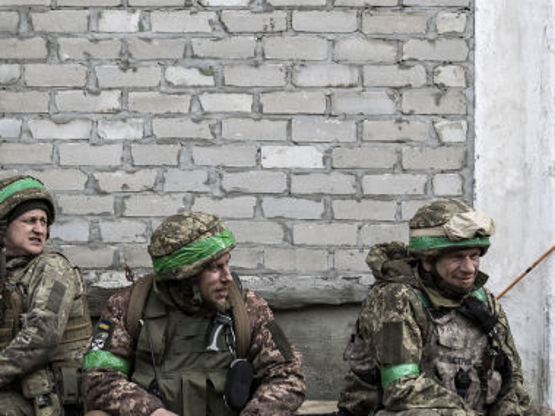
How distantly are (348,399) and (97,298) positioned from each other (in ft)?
4.46

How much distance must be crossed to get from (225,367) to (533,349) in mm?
1678

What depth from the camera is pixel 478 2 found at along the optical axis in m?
5.71

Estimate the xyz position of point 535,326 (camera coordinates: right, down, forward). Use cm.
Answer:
(115, 53, 575)

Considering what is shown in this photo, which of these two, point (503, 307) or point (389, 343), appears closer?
point (389, 343)

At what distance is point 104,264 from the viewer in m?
5.66

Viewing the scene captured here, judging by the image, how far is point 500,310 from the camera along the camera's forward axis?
502 cm

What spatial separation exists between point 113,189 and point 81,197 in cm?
15

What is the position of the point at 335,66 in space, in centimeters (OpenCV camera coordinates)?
(26, -65, 572)

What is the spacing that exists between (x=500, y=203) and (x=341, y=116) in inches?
32.2

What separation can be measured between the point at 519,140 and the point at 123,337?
83.3 inches

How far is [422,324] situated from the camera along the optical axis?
4812 millimetres

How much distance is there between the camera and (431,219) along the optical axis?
15.9 ft

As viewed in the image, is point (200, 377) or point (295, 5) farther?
point (295, 5)

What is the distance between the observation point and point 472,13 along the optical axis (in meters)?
5.73

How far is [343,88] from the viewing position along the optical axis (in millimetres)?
5732

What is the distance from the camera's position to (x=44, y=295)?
4816 mm

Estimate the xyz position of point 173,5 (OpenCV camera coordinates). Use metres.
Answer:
(-0.48, -0.93, 5.65)

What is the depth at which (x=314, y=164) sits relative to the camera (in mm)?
5728

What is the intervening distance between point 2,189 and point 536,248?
240 centimetres

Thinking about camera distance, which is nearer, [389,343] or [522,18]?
[389,343]
